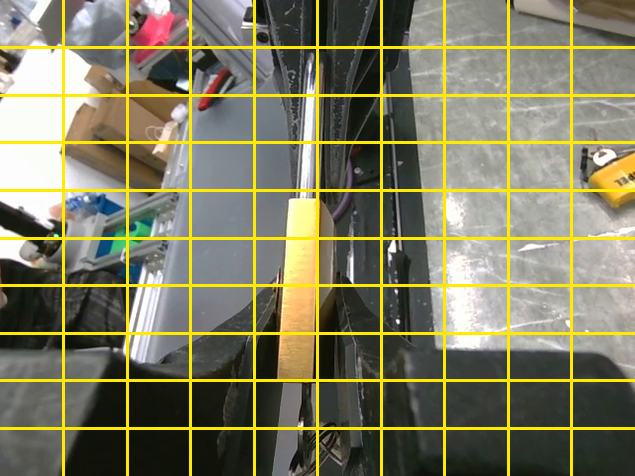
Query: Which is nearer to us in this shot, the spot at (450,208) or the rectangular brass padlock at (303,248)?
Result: The rectangular brass padlock at (303,248)
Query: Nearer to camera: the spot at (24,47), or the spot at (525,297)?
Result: The spot at (525,297)
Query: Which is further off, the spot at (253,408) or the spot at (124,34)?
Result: The spot at (124,34)
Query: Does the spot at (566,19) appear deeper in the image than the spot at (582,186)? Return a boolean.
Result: True
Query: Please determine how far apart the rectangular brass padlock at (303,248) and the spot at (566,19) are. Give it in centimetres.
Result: 57.6 centimetres
